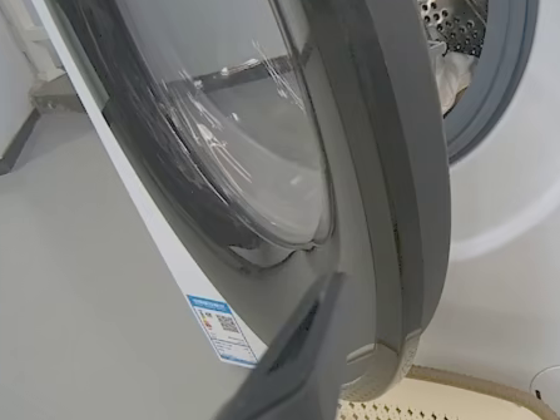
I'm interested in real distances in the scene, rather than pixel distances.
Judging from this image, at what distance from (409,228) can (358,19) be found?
0.071 metres

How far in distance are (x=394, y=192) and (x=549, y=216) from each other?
0.252 meters

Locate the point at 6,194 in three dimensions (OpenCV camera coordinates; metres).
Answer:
(-0.608, -0.035, 1.627)

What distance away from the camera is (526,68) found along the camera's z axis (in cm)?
37.2

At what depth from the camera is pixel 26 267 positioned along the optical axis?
1.240m

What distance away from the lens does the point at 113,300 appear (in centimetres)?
104.0

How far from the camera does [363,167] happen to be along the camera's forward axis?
0.628 ft

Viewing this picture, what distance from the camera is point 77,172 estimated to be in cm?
161.3

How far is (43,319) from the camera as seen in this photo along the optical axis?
1060mm

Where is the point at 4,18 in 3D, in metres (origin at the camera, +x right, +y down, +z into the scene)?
(-0.655, -0.472, 1.710)

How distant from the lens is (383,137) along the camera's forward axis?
185 millimetres

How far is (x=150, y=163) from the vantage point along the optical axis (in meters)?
0.547

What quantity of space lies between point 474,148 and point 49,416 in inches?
25.85

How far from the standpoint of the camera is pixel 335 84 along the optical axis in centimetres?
17.9

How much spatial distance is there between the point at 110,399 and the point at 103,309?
0.705 feet

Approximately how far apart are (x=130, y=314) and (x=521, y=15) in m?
0.782

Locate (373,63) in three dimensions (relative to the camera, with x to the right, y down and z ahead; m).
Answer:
(0.026, -0.041, 0.173)
